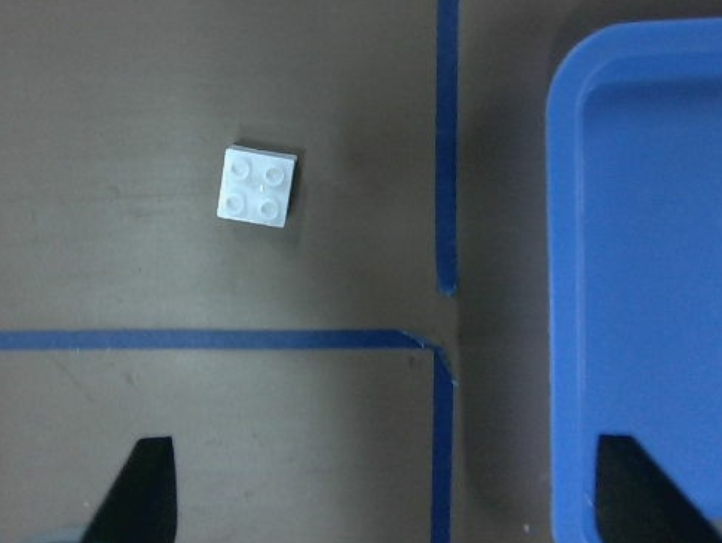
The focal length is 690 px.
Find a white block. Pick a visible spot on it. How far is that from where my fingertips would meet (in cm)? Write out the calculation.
Where the fingertips would meet: at (388, 443), depth ~ 16.0 cm
White block: at (257, 177), depth ~ 32.2 cm
Ahead = object depth - fingertip depth = 32.2 - 16.0 = 16.2 cm
Right of the fingertips ~ -4.9 cm
Down from the fingertips ~ -6.5 cm
Total distance = sqrt(ahead**2 + right**2 + down**2) = sqrt(16.2**2 + (-4.9)**2 + (-6.5)**2) = 18.1 cm
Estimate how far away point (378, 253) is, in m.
0.34
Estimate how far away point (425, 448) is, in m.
0.36
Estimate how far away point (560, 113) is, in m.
0.30
